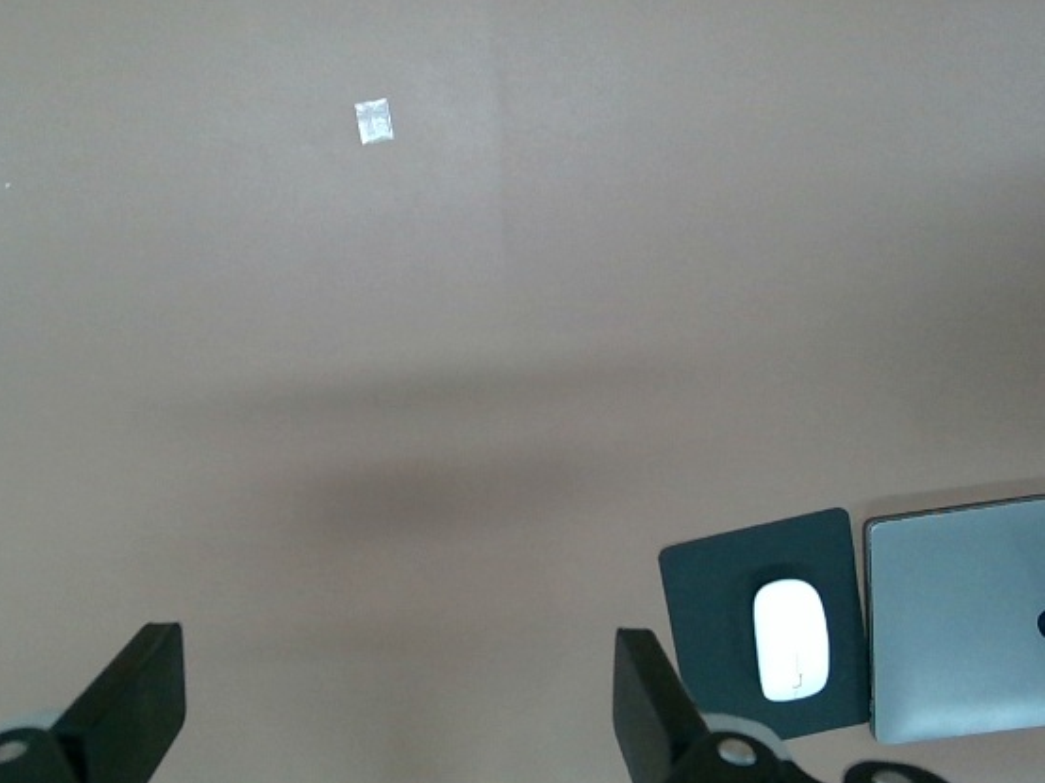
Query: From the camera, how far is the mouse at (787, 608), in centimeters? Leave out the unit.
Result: 60.7
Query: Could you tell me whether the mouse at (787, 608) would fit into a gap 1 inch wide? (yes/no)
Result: No
